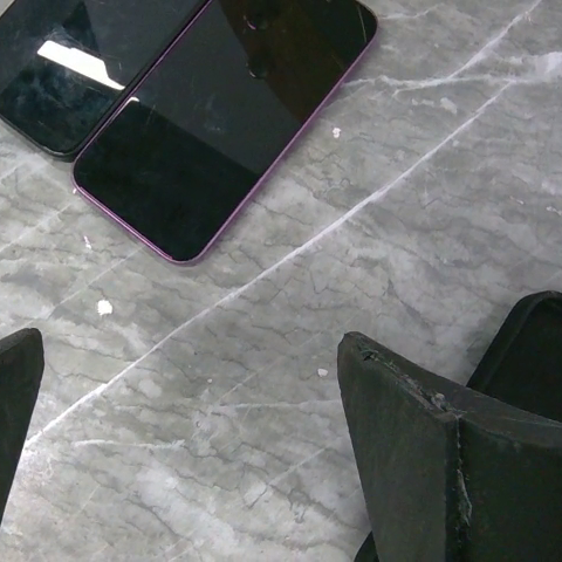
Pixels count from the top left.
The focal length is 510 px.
the glossy black phone near 63,55 forward separation from fingertips along the approach axis ... 14.3 centimetres
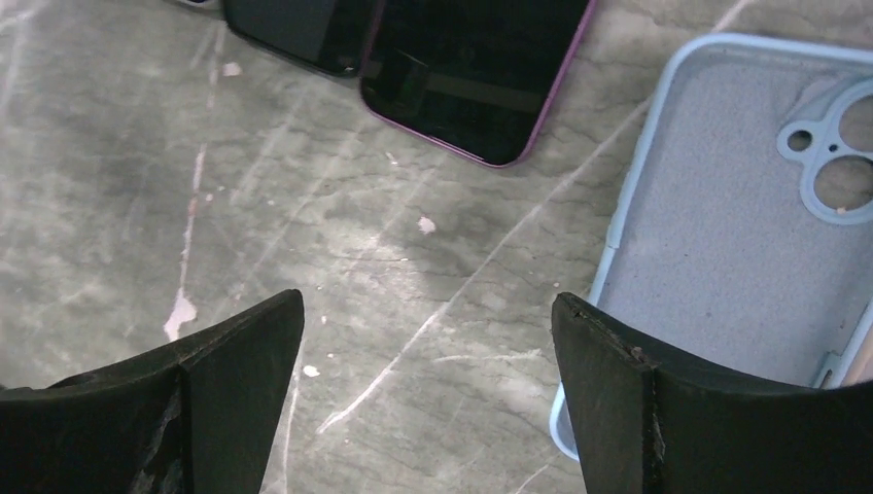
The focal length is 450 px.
the blue case near 740,231 forward separation from fingertips along the approach axis ... 1.5 centimetres
